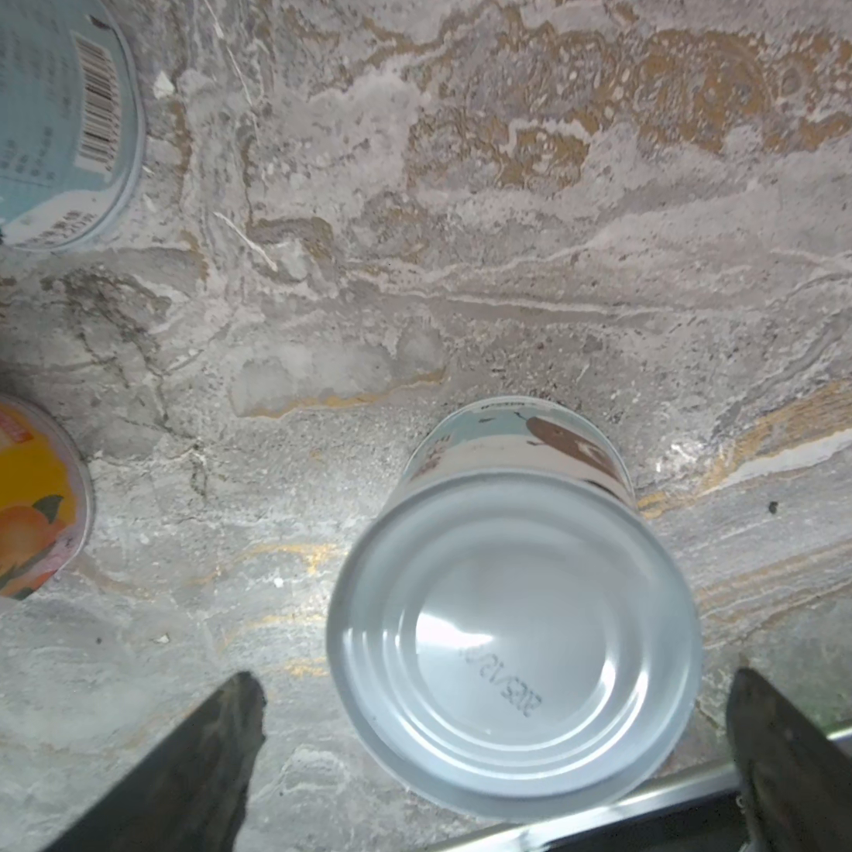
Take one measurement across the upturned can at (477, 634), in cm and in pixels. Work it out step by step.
True size ~ 7.2 cm
Opposite edges: (343, 704), (659, 542)
Size in pixels = sqrt((659 - 343)**2 + (704 - 542)**2) = 355 px
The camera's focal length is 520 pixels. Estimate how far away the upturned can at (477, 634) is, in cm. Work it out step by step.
Distance = focal length * true size / size in pixels = 520 * 7.2 / 355 = 10.5 cm
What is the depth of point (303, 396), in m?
0.160
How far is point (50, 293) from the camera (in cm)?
15.8
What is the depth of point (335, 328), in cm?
15.5
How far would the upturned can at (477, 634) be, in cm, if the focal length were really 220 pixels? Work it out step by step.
Distance = focal length * true size / size in pixels = 220 * 7.2 / 355 = 4.5 cm
